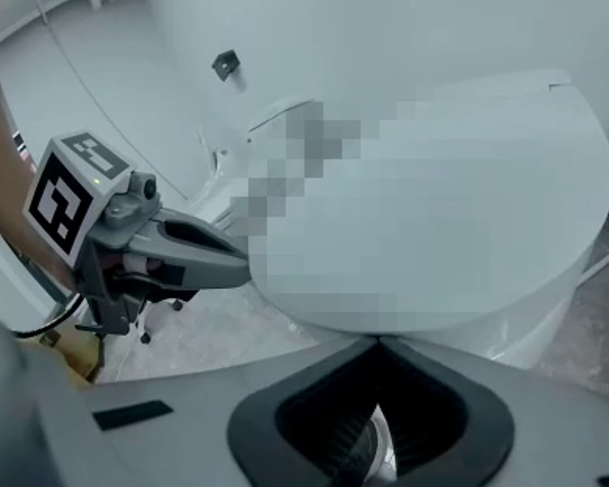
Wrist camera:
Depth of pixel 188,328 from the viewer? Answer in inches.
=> 50.3in
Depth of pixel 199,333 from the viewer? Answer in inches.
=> 46.8in
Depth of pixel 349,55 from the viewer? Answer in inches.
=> 29.2in
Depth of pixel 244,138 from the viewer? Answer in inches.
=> 73.2in
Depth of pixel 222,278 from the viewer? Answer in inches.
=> 8.0in
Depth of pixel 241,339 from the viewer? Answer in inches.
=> 39.2in
